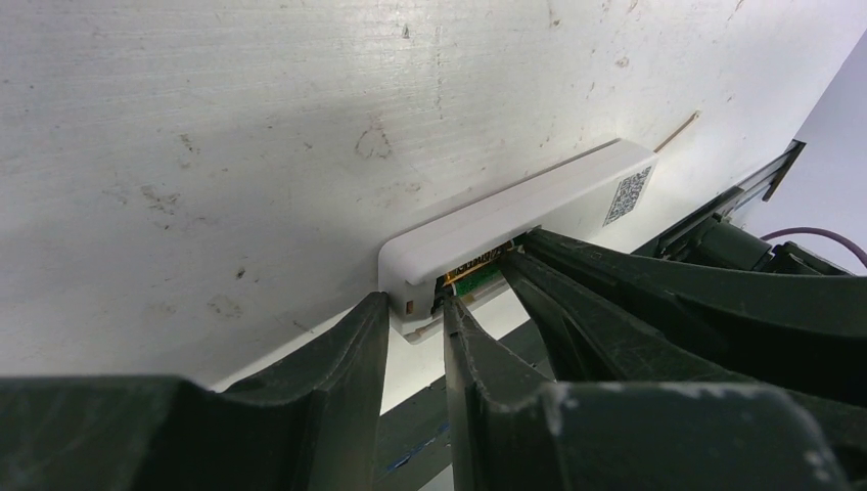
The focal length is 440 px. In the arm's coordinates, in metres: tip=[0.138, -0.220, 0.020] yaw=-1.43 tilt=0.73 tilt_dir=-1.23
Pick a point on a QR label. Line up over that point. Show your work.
QR label: at (630, 186)
Spot straight below the gripper: (415, 301)
Error right in the image ≈ 0.122 m
Error up in the image ≈ -0.004 m
Image right, in the arm's axes = (cos(yaw), sin(yaw)) = (cos(-1.43), sin(-1.43)) = (0.140, -0.990)
Image up, in the arm's axes = (-sin(yaw), cos(yaw)) = (0.990, 0.140)
Move = error right × image right + error up × image up = 0.122 × (0.140, -0.990) + (-0.004) × (0.990, 0.140) = (0.013, -0.121) m
New position = tip + move = (0.138, -0.220) + (0.013, -0.121) = (0.151, -0.341) m
Length of the move = √(0.013² + (-0.121)²) = 0.122 m
Already lined up (within 0.02 m)? 0.122 ≥ 0.02, so no
